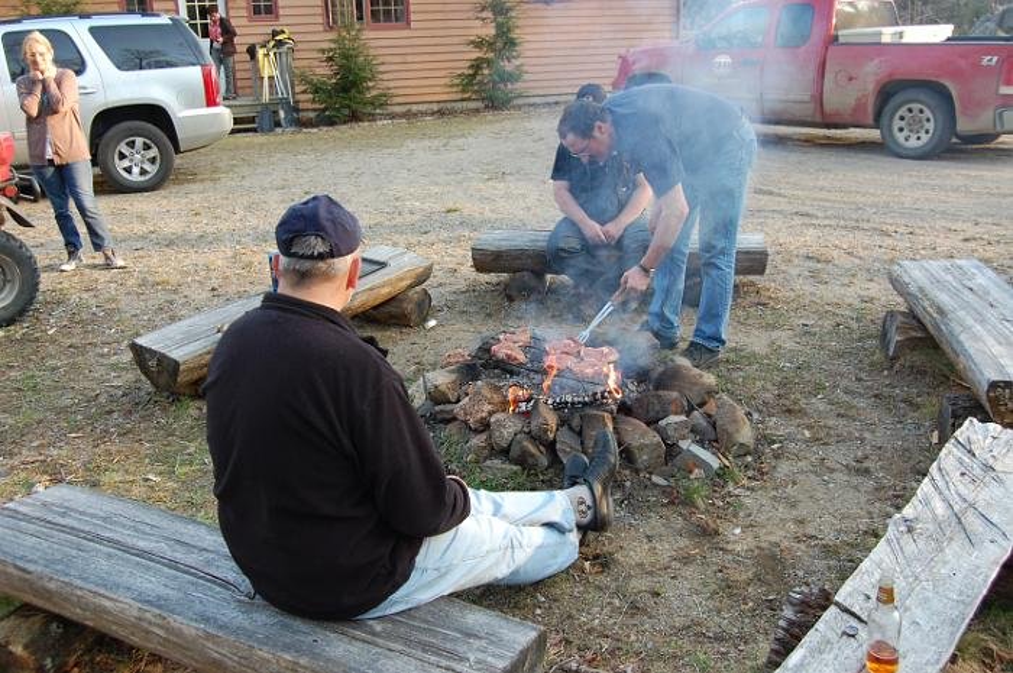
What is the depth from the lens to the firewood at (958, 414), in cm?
417.6
